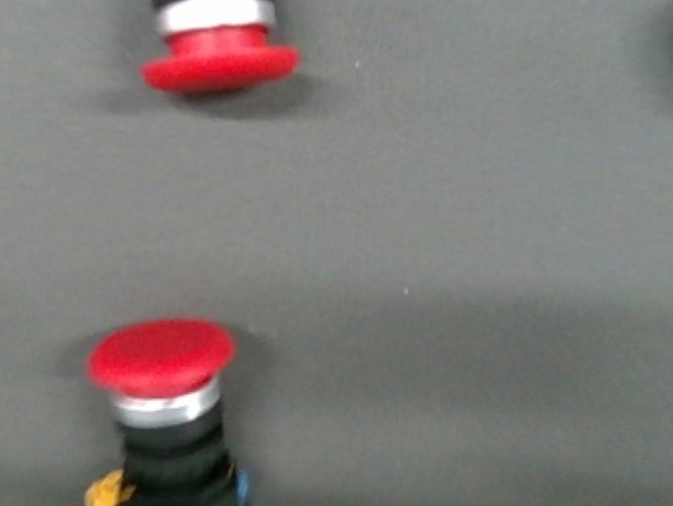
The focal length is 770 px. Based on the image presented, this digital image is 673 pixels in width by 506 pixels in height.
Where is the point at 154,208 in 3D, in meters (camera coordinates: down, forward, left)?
(-0.012, 0.211, 0.051)

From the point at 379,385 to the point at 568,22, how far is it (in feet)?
0.369

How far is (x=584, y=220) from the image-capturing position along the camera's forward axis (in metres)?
0.229

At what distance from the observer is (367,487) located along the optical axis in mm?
237

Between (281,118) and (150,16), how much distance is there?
0.044 meters

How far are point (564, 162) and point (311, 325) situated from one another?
84 mm

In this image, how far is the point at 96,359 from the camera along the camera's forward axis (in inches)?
7.71

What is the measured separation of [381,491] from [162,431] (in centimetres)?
7.7

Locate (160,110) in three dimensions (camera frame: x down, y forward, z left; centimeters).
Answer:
(-3.9, 20.6, 4.8)

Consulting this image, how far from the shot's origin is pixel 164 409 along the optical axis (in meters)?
0.195

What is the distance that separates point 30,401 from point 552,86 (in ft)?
0.565

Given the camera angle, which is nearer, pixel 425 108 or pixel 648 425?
pixel 425 108

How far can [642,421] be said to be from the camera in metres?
0.245

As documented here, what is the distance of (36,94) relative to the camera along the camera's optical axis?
0.200 m

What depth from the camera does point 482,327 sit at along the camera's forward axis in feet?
0.760

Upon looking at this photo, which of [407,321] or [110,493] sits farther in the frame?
[407,321]

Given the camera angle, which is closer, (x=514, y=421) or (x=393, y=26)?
(x=393, y=26)

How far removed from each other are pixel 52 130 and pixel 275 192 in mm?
63

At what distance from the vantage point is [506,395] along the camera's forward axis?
237 millimetres

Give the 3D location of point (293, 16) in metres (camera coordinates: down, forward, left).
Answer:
(-0.063, 0.207, 0.012)

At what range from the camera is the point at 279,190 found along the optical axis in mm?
215
